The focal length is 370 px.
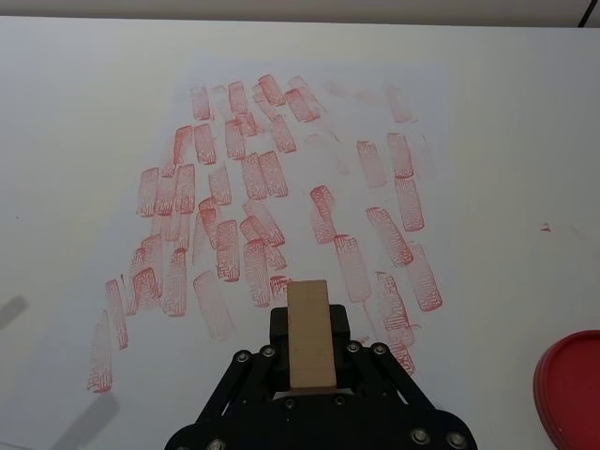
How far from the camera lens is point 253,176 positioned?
21.0 centimetres

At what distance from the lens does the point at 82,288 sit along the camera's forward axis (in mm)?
187

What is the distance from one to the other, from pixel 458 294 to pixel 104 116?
237mm

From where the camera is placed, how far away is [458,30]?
0.828 ft

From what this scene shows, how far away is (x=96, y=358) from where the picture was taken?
17.0 cm

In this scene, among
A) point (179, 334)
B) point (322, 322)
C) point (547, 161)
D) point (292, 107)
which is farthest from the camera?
point (292, 107)

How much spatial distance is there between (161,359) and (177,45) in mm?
222

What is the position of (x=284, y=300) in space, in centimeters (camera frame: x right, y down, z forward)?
(-0.7, 3.6, 17.6)

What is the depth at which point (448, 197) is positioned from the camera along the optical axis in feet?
0.632

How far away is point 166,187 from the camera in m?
0.211

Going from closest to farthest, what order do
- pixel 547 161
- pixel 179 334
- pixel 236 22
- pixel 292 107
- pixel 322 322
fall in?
pixel 322 322, pixel 179 334, pixel 547 161, pixel 292 107, pixel 236 22

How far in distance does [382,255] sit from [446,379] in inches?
2.39

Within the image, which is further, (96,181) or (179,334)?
(96,181)

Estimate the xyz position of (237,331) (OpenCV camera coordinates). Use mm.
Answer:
(-29, 50, 171)

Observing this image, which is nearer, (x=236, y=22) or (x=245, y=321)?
(x=245, y=321)

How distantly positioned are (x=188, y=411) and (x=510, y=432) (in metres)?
0.130

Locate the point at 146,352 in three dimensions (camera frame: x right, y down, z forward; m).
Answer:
(-0.071, 0.059, 0.170)

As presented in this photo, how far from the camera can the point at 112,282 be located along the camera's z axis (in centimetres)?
18.7

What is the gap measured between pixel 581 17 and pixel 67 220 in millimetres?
361

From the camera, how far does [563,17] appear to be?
0.259 meters

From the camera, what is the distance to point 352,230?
7.44 inches

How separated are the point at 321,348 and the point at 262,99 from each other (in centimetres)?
16.2
